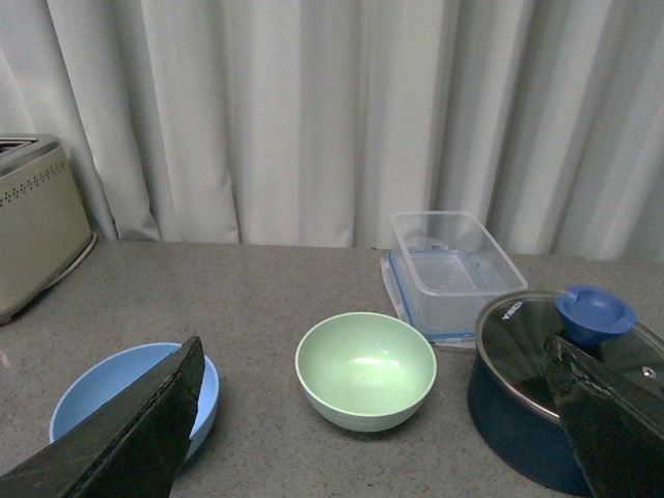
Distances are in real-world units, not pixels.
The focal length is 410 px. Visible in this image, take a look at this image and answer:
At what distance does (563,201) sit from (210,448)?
620 millimetres

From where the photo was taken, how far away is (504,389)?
0.33 meters

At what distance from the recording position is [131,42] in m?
0.56

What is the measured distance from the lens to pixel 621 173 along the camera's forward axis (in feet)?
2.02

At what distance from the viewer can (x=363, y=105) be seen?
0.60 meters

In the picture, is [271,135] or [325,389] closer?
[325,389]

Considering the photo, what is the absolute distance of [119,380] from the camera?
1.317 ft

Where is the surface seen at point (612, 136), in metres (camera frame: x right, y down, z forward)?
(0.419, -0.176, 0.612)

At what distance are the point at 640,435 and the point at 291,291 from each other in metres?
0.54

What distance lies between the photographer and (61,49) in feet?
1.76

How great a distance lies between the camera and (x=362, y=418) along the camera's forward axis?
1.132 feet

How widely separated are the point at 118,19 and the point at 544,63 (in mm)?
581

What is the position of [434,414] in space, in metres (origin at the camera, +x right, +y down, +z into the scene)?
(0.103, 0.162, 0.415)

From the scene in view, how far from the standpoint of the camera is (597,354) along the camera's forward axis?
13.74 inches

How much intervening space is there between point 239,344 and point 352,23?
0.43 m

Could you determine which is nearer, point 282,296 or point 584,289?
point 584,289

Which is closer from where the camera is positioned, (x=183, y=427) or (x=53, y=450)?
(x=53, y=450)
